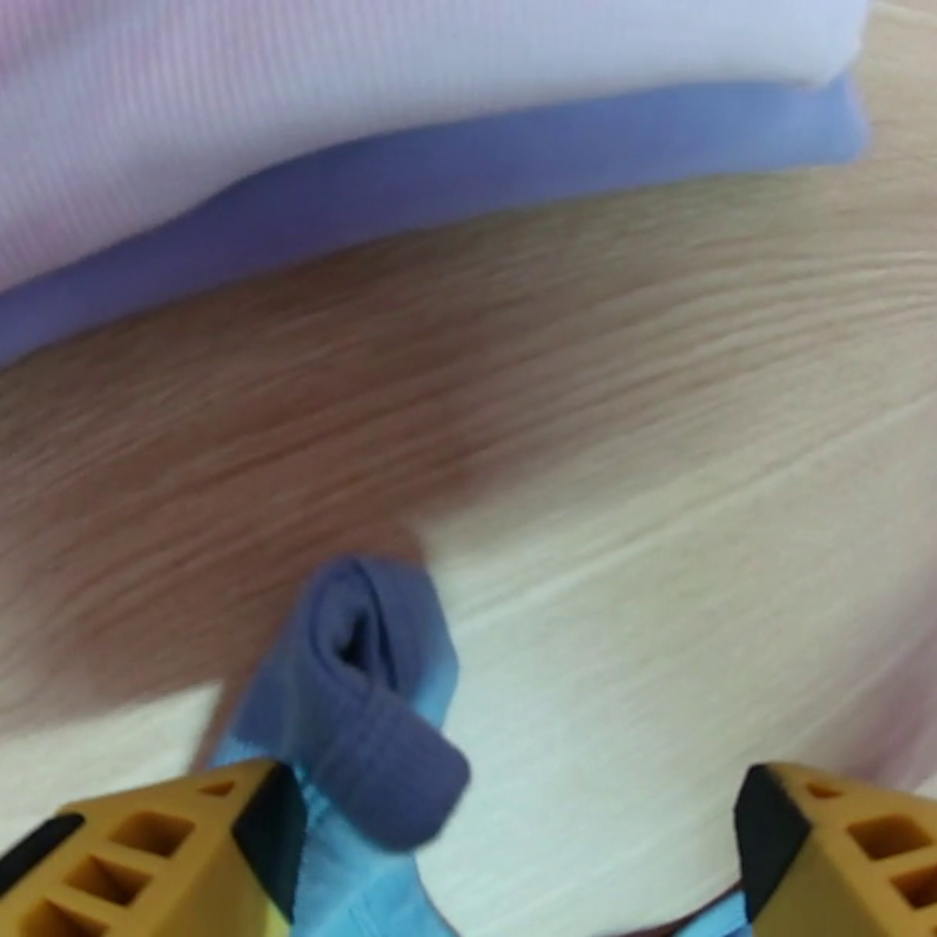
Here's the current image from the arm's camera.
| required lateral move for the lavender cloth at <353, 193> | left |
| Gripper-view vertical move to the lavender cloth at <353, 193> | up |
